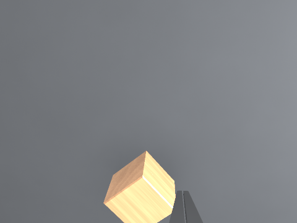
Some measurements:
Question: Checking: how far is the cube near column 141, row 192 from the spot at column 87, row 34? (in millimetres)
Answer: Approx. 124 millimetres.

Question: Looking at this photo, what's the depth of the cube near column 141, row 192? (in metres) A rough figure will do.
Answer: Approx. 0.18 metres.

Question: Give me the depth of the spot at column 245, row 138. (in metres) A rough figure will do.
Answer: Approx. 0.21 metres.

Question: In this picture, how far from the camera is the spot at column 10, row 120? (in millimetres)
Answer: Approx. 214 millimetres.

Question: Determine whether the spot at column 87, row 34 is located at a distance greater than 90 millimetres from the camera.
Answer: Yes.

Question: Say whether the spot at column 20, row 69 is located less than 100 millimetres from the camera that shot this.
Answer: No.

